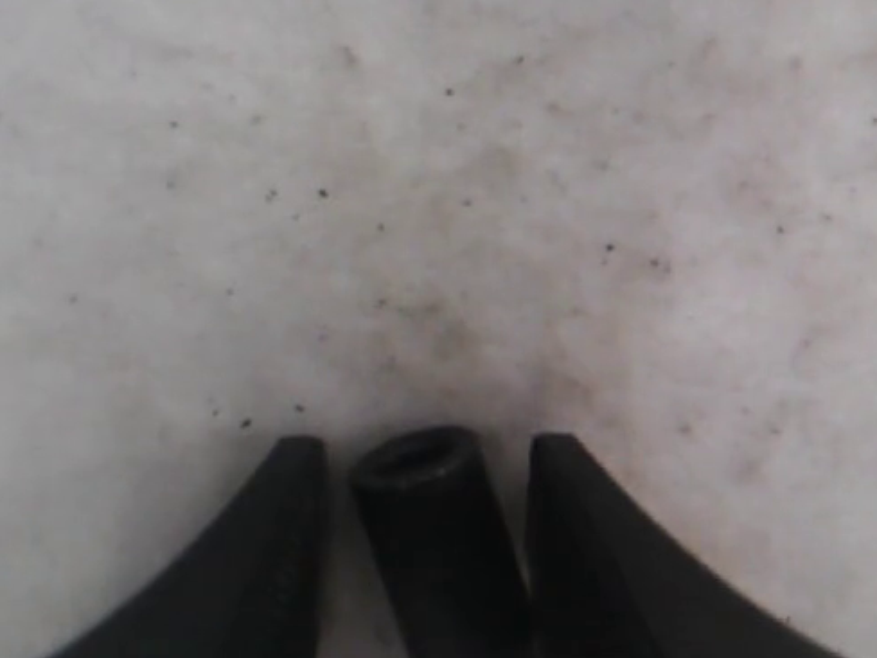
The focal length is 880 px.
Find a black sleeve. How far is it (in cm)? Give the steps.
Location: (446, 585)
Edge pixels: (388, 597), (514, 556)
Size in the image = sqrt((514 - 388)**2 + (597 - 556)**2) = 133 px
Actual size ~ 1.7 cm
Depth = focal length * actual size / size in the image = 880 * 1.7 / 133 = 11.2 cm
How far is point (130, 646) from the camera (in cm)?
6.9
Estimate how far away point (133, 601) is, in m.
0.077
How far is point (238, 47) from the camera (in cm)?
11.3
